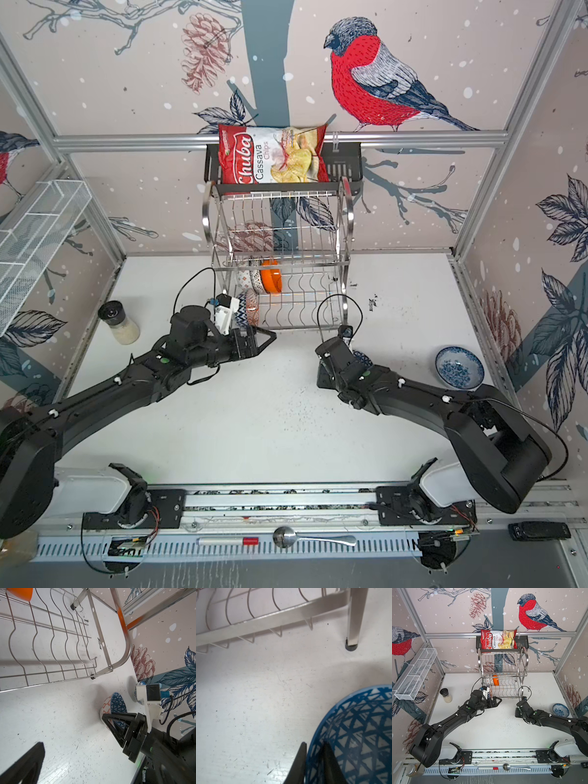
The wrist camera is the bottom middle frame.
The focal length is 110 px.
[INFO] distance between the point at column 268, row 655 and the point at column 323, row 699 (cm): 10.7
[INFO] the point at column 323, row 699 or the point at column 205, row 672 in front: point at column 323, row 699
[INFO] the point at column 282, row 670 → the point at column 255, row 700 length (cm): 5.9
[INFO] farther from camera (the point at column 283, row 710 vs the point at column 268, row 655): point at column 268, row 655
[INFO] distance from camera to the point at column 255, row 700 (cm): 17.9
